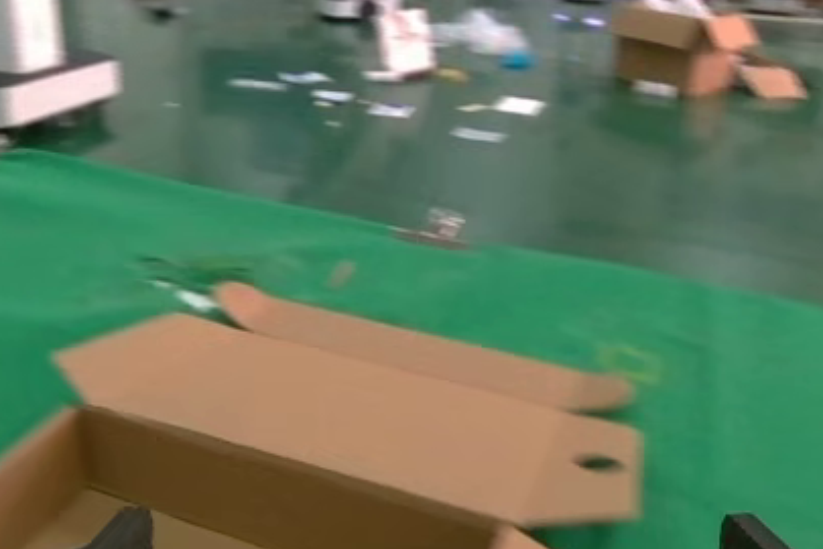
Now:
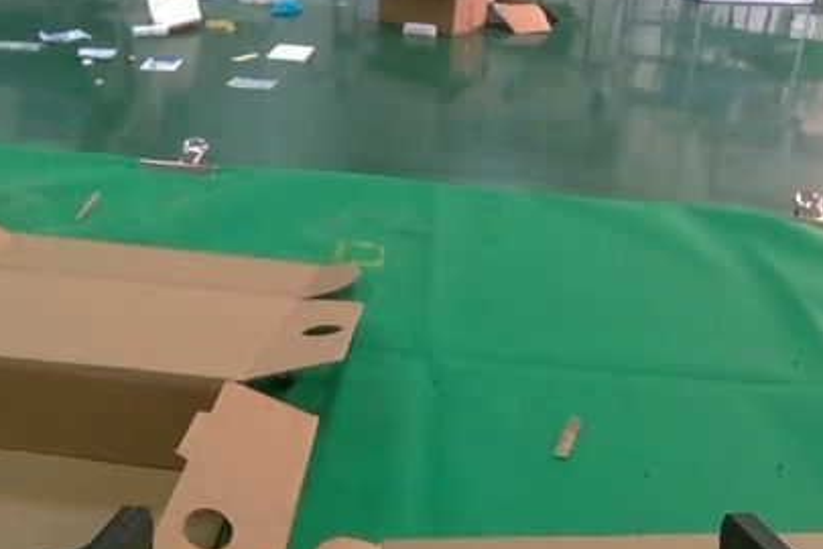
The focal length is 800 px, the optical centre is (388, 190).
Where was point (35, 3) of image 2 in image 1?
[280, 44]
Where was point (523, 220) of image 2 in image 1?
[818, 343]
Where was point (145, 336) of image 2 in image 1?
[408, 443]
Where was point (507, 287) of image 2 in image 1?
[806, 429]
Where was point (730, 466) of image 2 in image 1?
out of view
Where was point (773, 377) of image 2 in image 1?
out of view
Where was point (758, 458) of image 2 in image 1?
out of view
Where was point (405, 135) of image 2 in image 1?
[633, 200]
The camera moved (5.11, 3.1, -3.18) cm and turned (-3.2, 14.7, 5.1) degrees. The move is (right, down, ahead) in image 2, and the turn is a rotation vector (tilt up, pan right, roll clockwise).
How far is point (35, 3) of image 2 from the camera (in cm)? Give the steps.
Match in image 1: (280, 44)
Lens distortion: small
Corrected for the turn = (280, 44) rotated by (3.2, -14.7, -5.1) degrees = (40, 5)
Disparity in x = 40 − 35 = 5 px, too small to triangulate
Depth by eye ≈ 419.5 cm
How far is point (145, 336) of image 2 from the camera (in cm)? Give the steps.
Match in image 1: (408, 443)
Lens distortion: small
Corrected for the turn = (408, 443) rotated by (3.2, -14.7, -5.1) degrees = (222, 406)
Disparity in x = 222 − 145 = 77 px
Pixels from centre = 222 − 388 = -166 px
Depth = (focal length × move right − pixels from centre × move ahead) ÷ disparity = (800 × 5.11 − (-166) × (-3.18)) ÷ 77 = (4088 − 527.88) ÷ 77 = 3560.12 ÷ 77 = 46.2 cm
